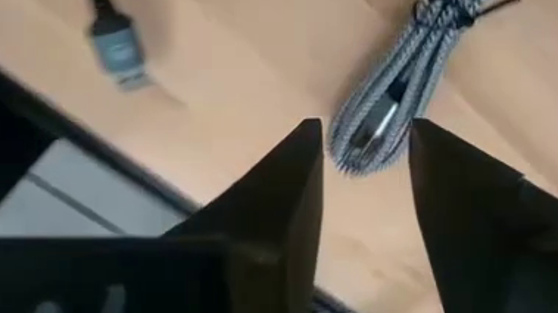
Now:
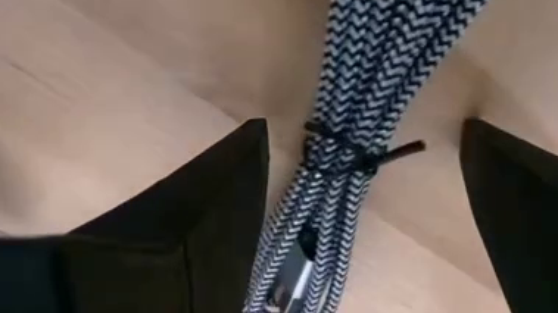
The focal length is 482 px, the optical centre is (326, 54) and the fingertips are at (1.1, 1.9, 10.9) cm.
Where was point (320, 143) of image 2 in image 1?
[428, 6]
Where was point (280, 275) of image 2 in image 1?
[366, 120]
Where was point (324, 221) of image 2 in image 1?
[416, 68]
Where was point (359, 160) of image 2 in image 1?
[457, 19]
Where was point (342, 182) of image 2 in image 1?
[438, 38]
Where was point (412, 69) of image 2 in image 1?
out of view
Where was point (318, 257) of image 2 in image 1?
[404, 101]
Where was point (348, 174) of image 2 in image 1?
[444, 30]
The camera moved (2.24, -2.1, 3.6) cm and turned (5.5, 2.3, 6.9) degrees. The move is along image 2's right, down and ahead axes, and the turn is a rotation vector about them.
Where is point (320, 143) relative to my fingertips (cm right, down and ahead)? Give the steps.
In image 1: (428, 6)
Lens distortion: small
Without the rotation = (428, 6) rotated by (-5.5, -2.3, -6.9) degrees = (404, 42)
Disparity in y = 42 - 143 = -101 px
Pixels from centre = 42 - 54 = -12 px
Depth = (focal length * move down - pixels from centre * move ahead) / disparity = (482 * (-2.1) - (-12) * 3.6) / (-101) = (-1012.2 - (-43.2)) / (-101) = -969 / (-101) = 9.6 cm
Right of the camera = (x - centre x) * depth / focal length = (320 - 326) * 9.6 / 482 = -0.1 cm
Down from the camera = (y - centre y) * depth / focal length = (143 - 54) * 9.6 / 482 = 1.8 cm
Offset = (right, down, depth) - fingertips = (-0.1, 1.8, 9.6) - (1.1, 1.9, 10.9) = (-1.2, -0.1, -1.3) cm
Between the fingers? yes
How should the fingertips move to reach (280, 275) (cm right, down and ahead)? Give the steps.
In image 1: (366, 120)
Lens distortion: small
Without the rotation = (366, 120) rotated by (-5.5, -2.3, -6.9) degrees = (358, 163)
Disparity in y = 163 - 275 = -112 px
Pixels from centre = 163 - 54 = 109 px
Depth = (focal length * move down - pixels from centre * move ahead) / disparity = (482 * (-2.1) - 109 * 3.6) / (-112) = (-1012.2 - 392.4) / (-112) = -1404.6 / (-112) = 12.5 cm
Right of the camera = (x - centre x) * depth / focal length = (280 - 326) * 12.5 / 482 = -1.2 cm
Down from the camera = (y - centre y) * depth / focal length = (275 - 54) * 12.5 / 482 = 5.7 cm
Offset = (right, down, depth) - fingertips = (-1.2, 5.7, 12.5) - (1.1, 1.9, 10.9) = (-2.3, 3.8, 1.6) cm
Between the fingers? no
